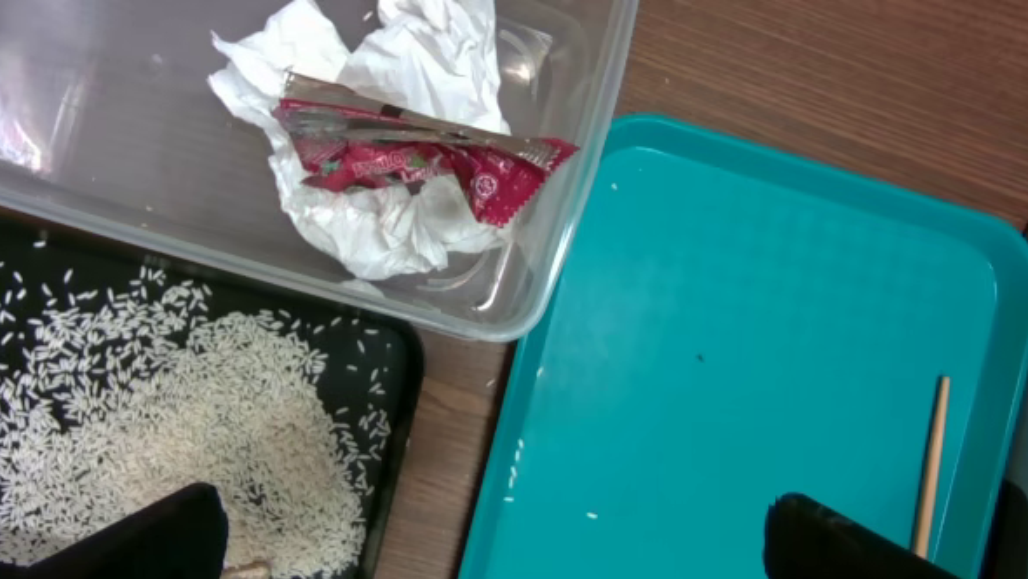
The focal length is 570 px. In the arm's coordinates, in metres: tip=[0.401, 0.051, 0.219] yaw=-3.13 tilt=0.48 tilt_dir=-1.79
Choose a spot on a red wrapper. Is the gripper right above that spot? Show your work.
Red wrapper: pixel (366, 149)
Where the gripper would land: (449, 381)
Error right in the image ~ -0.040 m
Error up in the image ~ 0.111 m
Image right, in the arm's axes = (cos(yaw), sin(yaw)) = (cos(-3.13), sin(-3.13)) = (-1.000, -0.012)
Image up, in the arm's axes = (-sin(yaw), cos(yaw)) = (0.012, -1.000)
Move = error right * image right + error up * image up = -0.040 * (-1.000, -0.012) + 0.111 * (0.012, -1.000) = (0.041, -0.111) m
Goal = tip + move = (0.401, 0.051) + (0.041, -0.111) = (0.442, -0.060) m
Distance to move = sqrt(0.041**2 + (-0.111)**2) = 0.118 m
Lined up (within 0.02 m)? 0.118 >= 0.02, so no
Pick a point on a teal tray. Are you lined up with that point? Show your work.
Teal tray: pixel (781, 288)
Where the gripper would land: (449, 381)
Error right in the image ~ 0.197 m
Error up in the image ~ 0.055 m
Image right, in the arm's axes = (cos(yaw), sin(yaw)) = (cos(-3.13), sin(-3.13)) = (-1.000, -0.012)
Image up, in the arm's axes = (-sin(yaw), cos(yaw)) = (0.012, -1.000)
Move = error right * image right + error up * image up = 0.197 * (-1.000, -0.012) + 0.055 * (0.012, -1.000) = (-0.196, -0.057) m
Goal = tip + move = (0.401, 0.051) + (-0.196, -0.057) = (0.205, -0.006) m
Distance to move = sqrt((-0.196)**2 + (-0.057)**2) = 0.204 m
Lined up (within 0.02 m)? 0.204 >= 0.02, so no
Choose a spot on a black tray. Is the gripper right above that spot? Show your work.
Black tray: pixel (103, 260)
Where the gripper would land: (449, 381)
Error right in the image ~ -0.181 m
Error up in the image ~ 0.064 m
Image right, in the arm's axes = (cos(yaw), sin(yaw)) = (cos(-3.13), sin(-3.13)) = (-1.000, -0.012)
Image up, in the arm's axes = (-sin(yaw), cos(yaw)) = (0.012, -1.000)
Move = error right * image right + error up * image up = -0.181 * (-1.000, -0.012) + 0.064 * (0.012, -1.000) = (0.182, -0.062) m
Goal = tip + move = (0.401, 0.051) + (0.182, -0.062) = (0.583, -0.011) m
Distance to move = sqrt(0.182**2 + (-0.062)**2) = 0.192 m
Lined up (within 0.02 m)? 0.192 >= 0.02, so no
